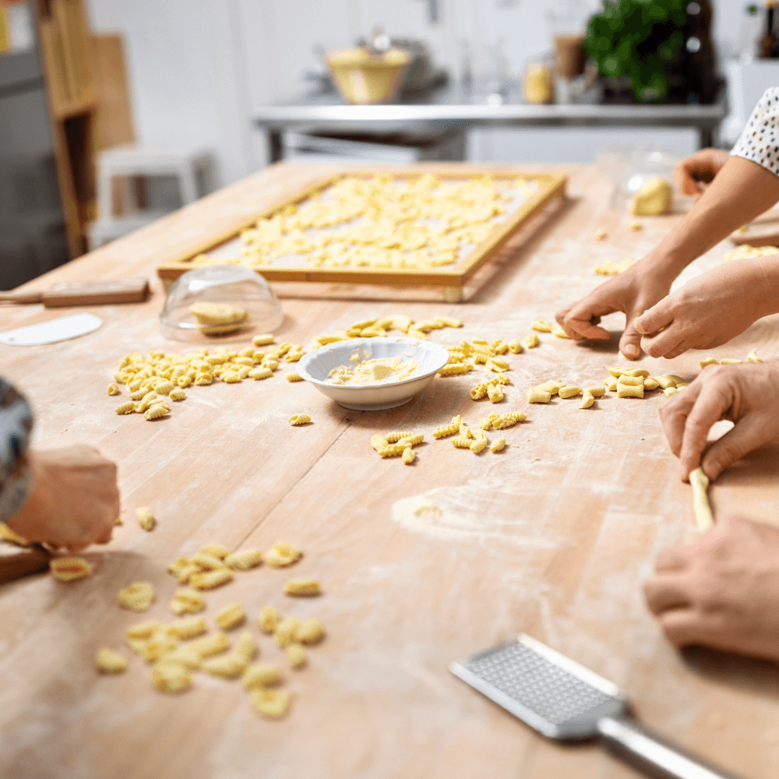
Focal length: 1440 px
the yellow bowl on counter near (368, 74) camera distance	3.80 m
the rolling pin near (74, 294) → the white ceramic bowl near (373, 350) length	0.53 m
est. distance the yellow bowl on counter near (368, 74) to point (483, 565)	2.74 m
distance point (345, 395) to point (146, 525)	0.29 m
